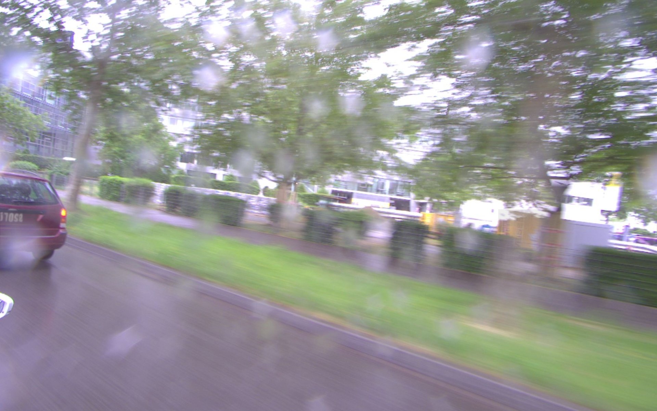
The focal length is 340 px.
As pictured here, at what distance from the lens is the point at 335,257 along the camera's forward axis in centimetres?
1212

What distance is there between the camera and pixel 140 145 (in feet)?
121

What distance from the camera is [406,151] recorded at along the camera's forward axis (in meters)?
22.6

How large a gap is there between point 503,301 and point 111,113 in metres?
21.7

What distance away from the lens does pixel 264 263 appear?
293 inches

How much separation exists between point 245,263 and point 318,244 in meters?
8.18

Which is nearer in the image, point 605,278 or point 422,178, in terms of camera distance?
point 605,278

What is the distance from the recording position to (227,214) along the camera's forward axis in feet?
62.4

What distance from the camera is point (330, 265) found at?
32.1 feet

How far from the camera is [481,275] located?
11.7m

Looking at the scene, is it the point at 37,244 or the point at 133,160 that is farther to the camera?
the point at 133,160

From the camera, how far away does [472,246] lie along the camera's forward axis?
12161 millimetres

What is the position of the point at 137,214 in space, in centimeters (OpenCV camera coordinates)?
(-1082, -3, 1898)

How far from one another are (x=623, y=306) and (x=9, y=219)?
13467mm

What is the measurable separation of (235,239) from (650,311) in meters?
12.5

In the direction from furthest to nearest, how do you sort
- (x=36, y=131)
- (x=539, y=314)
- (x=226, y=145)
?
(x=36, y=131), (x=226, y=145), (x=539, y=314)

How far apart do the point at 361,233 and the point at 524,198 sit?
9863 millimetres

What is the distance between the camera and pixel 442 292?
7388 mm

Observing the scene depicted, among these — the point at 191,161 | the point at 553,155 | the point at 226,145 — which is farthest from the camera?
the point at 226,145

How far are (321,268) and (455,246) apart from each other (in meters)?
5.87

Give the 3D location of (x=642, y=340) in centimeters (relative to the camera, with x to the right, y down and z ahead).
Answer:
(553, 214, 598)

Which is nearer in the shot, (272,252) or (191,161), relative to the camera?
(272,252)

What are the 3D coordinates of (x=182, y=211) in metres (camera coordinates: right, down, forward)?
(-9.33, -0.17, 21.36)
